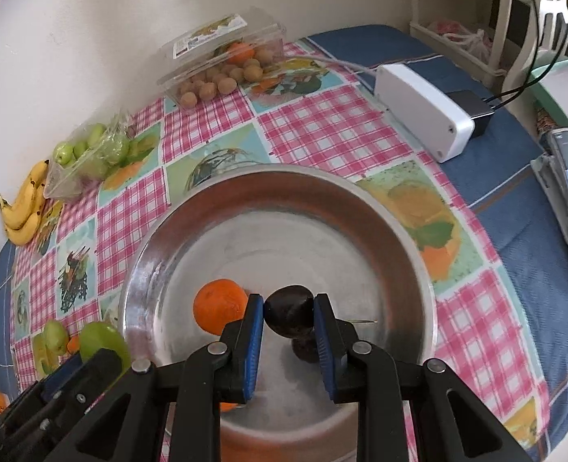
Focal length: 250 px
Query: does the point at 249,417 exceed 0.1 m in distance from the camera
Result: yes
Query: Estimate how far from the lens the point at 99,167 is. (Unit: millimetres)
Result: I'd estimate 283 mm.
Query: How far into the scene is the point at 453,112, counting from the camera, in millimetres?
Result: I'd say 162 mm.
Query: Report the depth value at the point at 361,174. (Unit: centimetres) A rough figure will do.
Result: About 21 cm.
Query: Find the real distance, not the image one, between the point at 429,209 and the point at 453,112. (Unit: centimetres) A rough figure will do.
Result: Straight line: 9 cm.
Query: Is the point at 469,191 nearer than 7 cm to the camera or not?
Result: no
